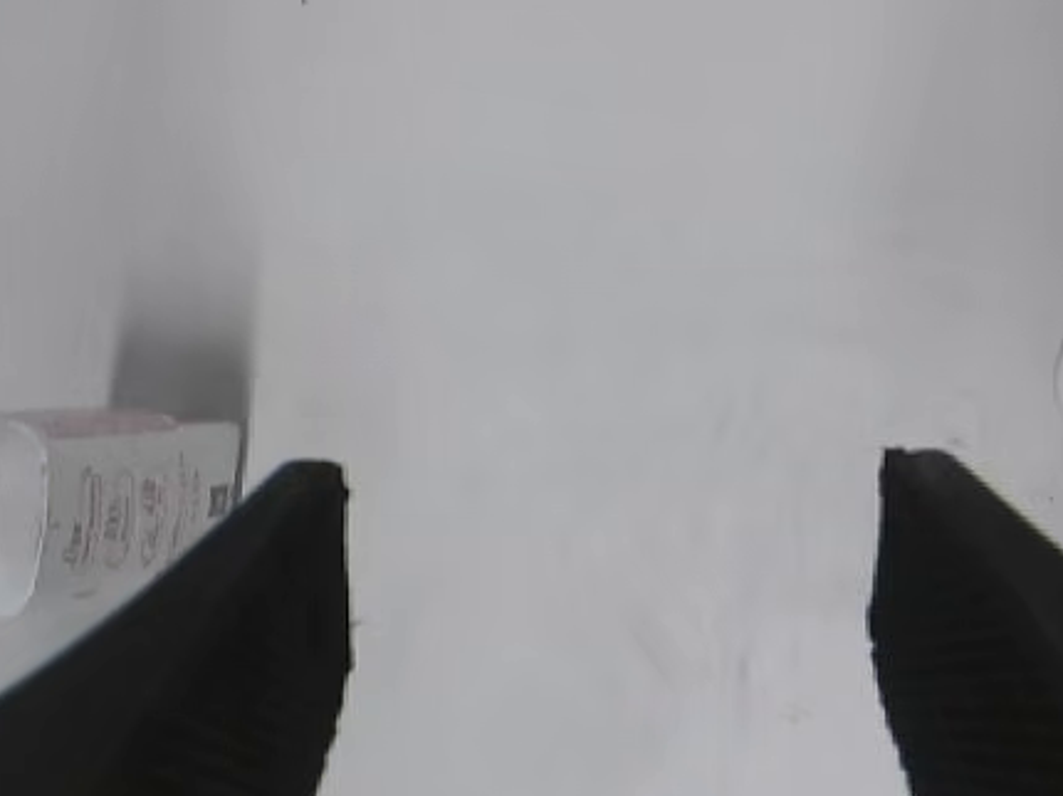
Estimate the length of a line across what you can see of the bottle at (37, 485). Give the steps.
True span ≈ 5.6 cm
Endpoints: (34, 415), (43, 600)
Apparent span = √((43 − 34)² + (600 − 415)²) = 185 px
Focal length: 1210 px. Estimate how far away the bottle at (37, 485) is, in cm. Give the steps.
Depth = focal length × true span ÷ apparent span = 1210 × 5.6 ÷ 185 = 36.6 cm
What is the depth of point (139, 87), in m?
0.47
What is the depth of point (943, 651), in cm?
10.1
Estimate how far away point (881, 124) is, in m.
0.37
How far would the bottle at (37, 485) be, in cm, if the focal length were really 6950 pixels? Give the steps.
Depth = focal length × true span ÷ apparent span = 6950 × 5.6 ÷ 185 = 210.4 cm
